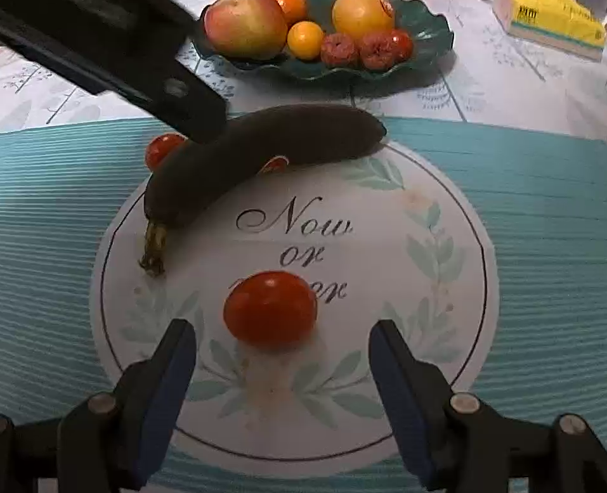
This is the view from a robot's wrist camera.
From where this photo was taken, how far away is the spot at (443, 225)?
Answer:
The spot at (443, 225) sits about 19.7 centimetres away.
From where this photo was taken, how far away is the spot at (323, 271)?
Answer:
The spot at (323, 271) sits about 18.2 centimetres away.
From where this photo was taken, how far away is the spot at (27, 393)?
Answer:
The spot at (27, 393) sits about 14.0 centimetres away.
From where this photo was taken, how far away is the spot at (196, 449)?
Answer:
The spot at (196, 449) sits about 13.3 centimetres away.
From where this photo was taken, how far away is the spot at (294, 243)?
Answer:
The spot at (294, 243) sits about 19.1 centimetres away.
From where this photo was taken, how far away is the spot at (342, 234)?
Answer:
The spot at (342, 234) sits about 19.4 centimetres away.
